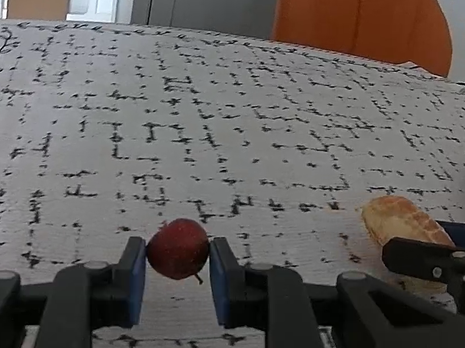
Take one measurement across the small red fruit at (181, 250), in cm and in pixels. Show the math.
True size ≈ 2.0 cm
Edges: (160, 229), (200, 269)
Apparent size = √((200 − 160)² + (269 − 229)²) = 57 px
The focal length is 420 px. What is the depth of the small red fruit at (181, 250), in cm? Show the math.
Distance from the camera = focal length × true size ÷ apparent size = 420 × 2.0 ÷ 57 = 14.7 cm
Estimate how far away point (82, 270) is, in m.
0.097
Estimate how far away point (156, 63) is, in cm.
39.1
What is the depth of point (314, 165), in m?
0.290
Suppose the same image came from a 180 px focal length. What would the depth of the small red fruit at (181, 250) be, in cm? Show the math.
Distance from the camera = focal length × true size ÷ apparent size = 180 × 2.0 ÷ 57 = 6.3 cm
